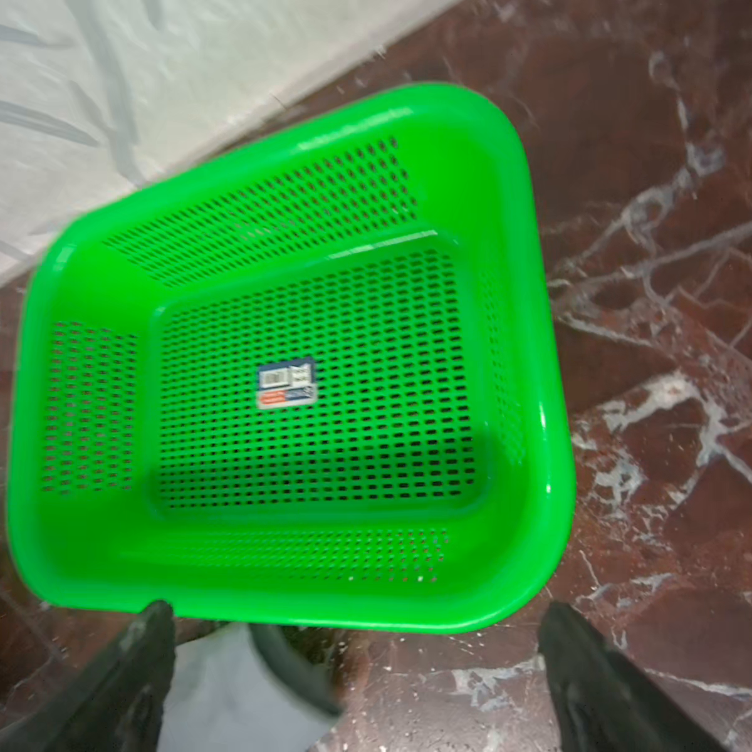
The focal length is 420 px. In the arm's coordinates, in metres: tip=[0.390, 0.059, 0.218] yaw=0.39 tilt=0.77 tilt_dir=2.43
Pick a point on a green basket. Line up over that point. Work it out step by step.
Green basket: at (26, 455)
Where the gripper would land: (467, 524)
Error right in the image ~ -0.314 m
Error up in the image ~ 0.043 m
Image right, in the arm's axes = (cos(yaw), sin(yaw)) = (cos(0.39), sin(0.39)) = (0.925, 0.380)
Image up, in the arm's axes = (-sin(yaw), cos(yaw)) = (-0.380, 0.925)
Move = error right * image right + error up * image up = -0.314 * (0.925, 0.380) + 0.043 * (-0.380, 0.925) = (-0.307, -0.080) m
Target = tip + move = (0.390, 0.059) + (-0.307, -0.080) = (0.083, -0.021) m
Length of the move = sqrt((-0.307)**2 + (-0.080)**2) = 0.317 m
Lined up before moving (within 0.02 m)? 0.317 >= 0.02, so no
